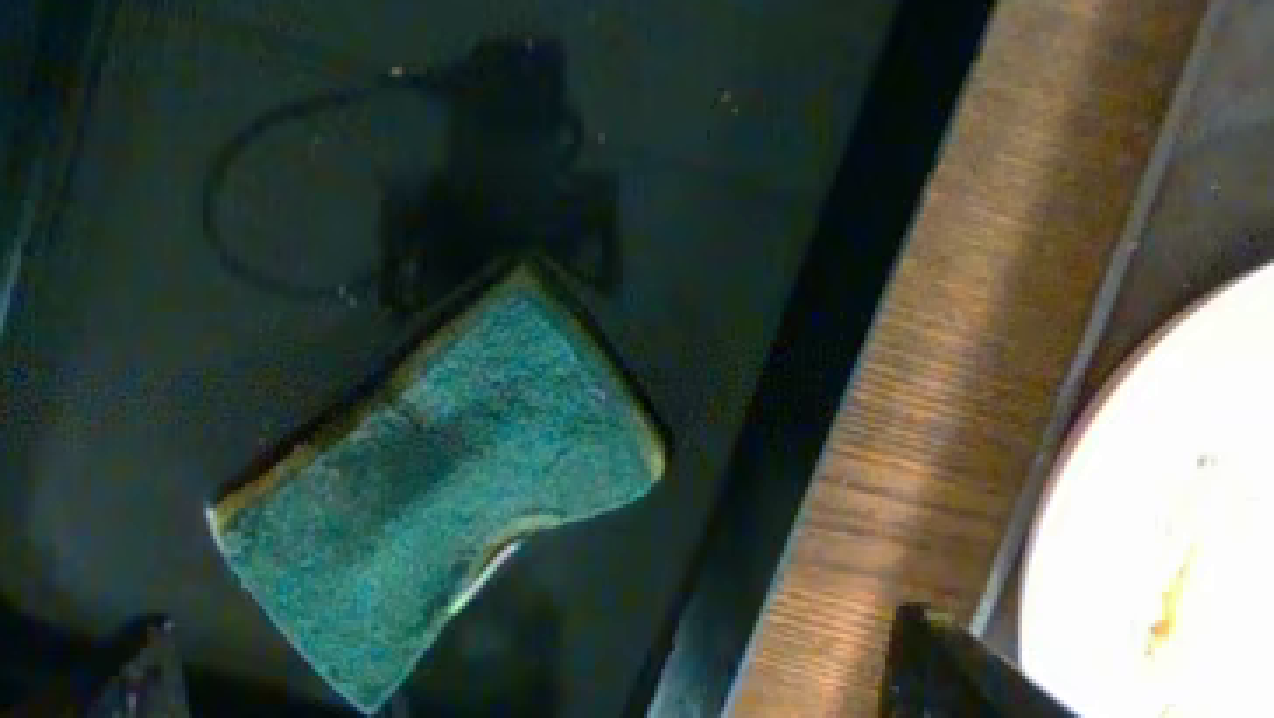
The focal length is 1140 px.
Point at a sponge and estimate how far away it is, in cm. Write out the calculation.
Location: (495, 443)
Edges: (274, 623), (609, 359)
Span in the image = √((609 - 274)² + (623 - 359)²) = 427 px
Physical span ≈ 9.3 cm
Depth = focal length × physical span / span in the image = 1140 × 9.3 / 427 = 24.8 cm
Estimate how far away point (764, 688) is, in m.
0.29
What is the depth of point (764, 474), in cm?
26.4
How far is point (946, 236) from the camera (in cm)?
27.3
